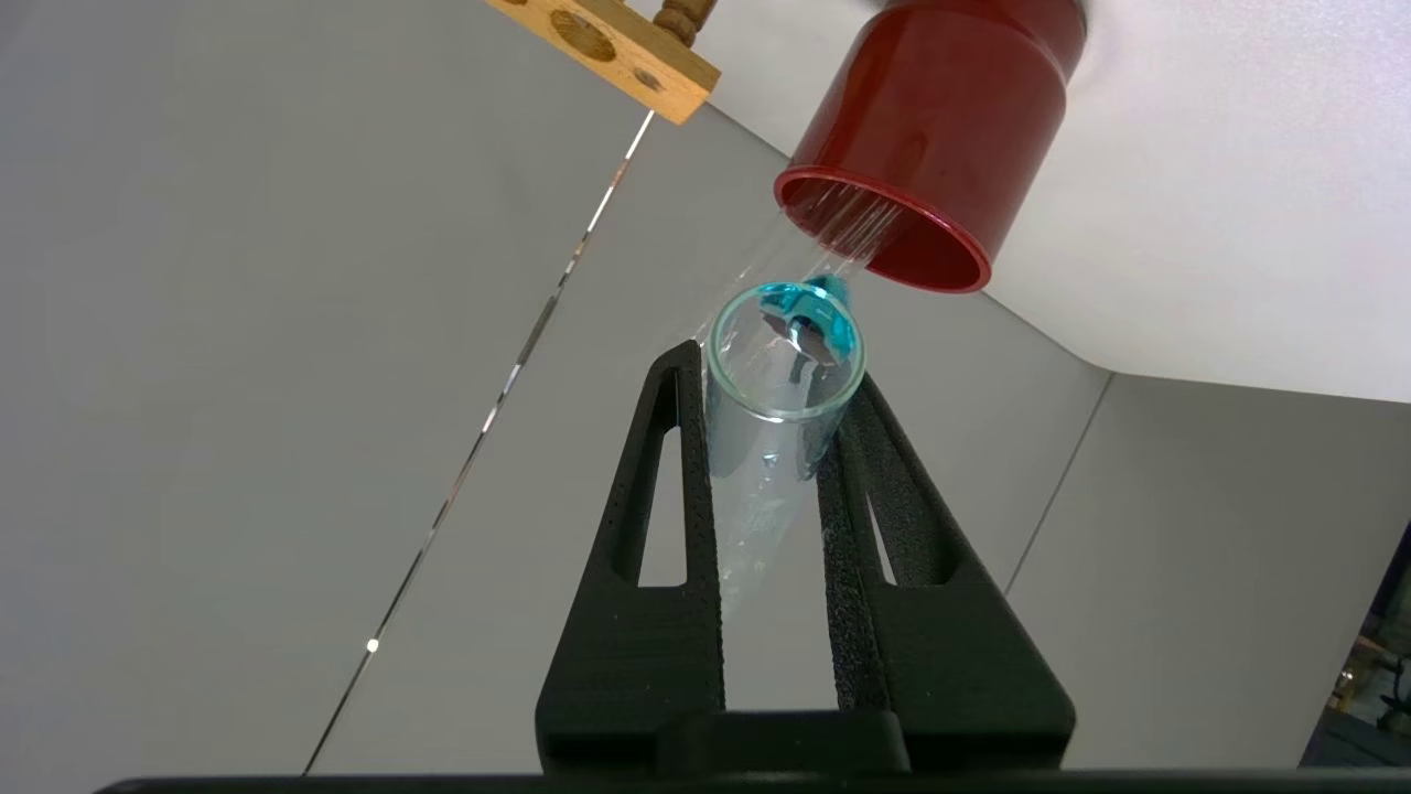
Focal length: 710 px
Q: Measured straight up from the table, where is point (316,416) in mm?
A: roughly 275 mm
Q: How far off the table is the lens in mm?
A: roughly 177 mm
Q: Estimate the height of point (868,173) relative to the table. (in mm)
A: roughly 87 mm
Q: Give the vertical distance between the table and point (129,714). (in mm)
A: roughly 470 mm
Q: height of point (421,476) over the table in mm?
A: roughly 284 mm
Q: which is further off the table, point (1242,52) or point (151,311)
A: point (151,311)
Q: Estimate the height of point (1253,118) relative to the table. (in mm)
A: roughly 0 mm
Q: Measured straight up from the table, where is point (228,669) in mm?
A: roughly 430 mm
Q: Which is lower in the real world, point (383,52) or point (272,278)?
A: point (383,52)
